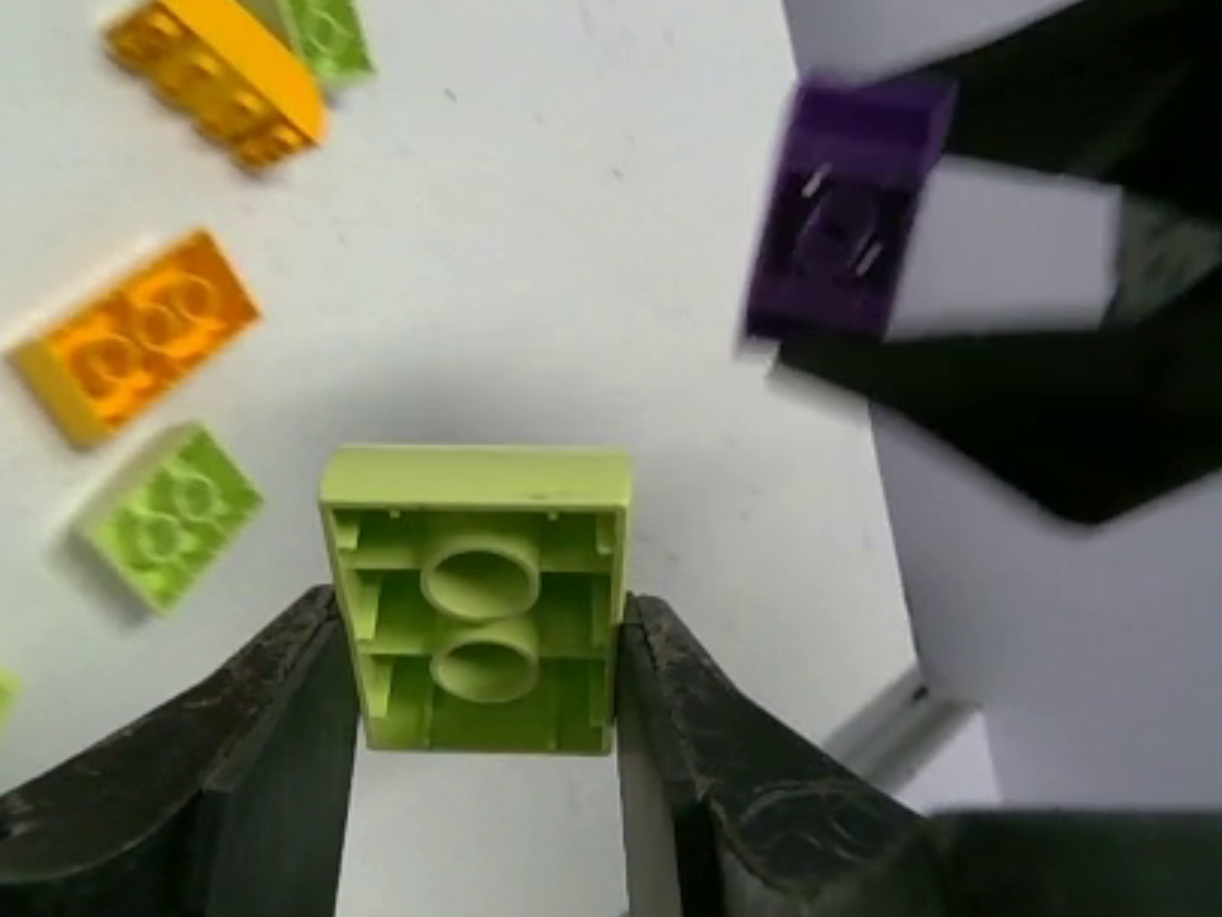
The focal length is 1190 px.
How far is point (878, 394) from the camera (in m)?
0.253
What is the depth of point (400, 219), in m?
0.430
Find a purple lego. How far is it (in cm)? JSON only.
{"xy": [860, 143], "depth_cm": 24.9}
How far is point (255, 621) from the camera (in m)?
0.370
